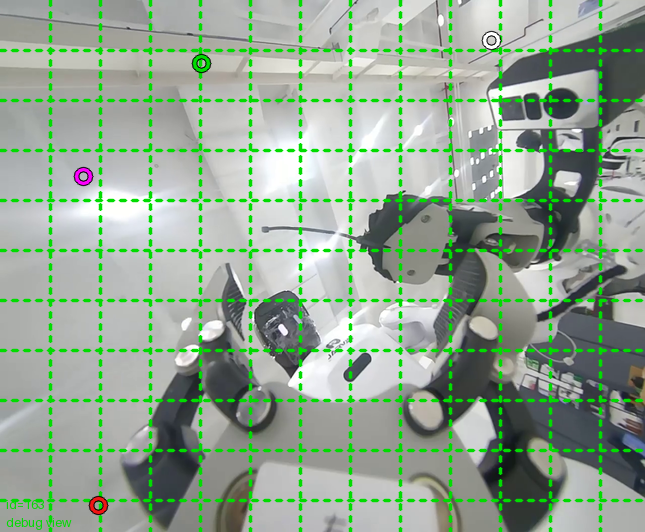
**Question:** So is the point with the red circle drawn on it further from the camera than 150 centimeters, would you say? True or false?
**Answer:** True

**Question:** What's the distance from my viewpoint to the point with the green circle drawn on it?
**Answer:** Around 185 centimeters

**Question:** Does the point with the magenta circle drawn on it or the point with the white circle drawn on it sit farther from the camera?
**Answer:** The point with the white circle drawn on it

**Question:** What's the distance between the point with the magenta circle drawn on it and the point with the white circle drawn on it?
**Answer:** Around 642 centimeters

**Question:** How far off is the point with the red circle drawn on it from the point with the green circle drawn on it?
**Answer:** Around 404 centimeters

